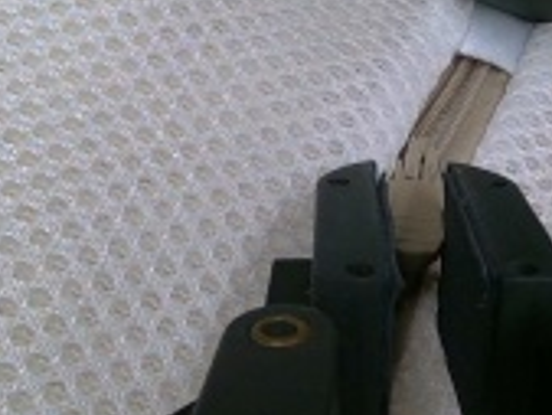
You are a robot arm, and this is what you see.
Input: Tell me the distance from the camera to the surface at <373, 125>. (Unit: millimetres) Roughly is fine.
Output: Around 120 mm.
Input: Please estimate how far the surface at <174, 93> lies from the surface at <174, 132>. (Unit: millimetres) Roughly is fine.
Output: Around 7 mm.
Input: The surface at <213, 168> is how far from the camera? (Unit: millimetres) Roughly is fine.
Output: Around 117 mm.
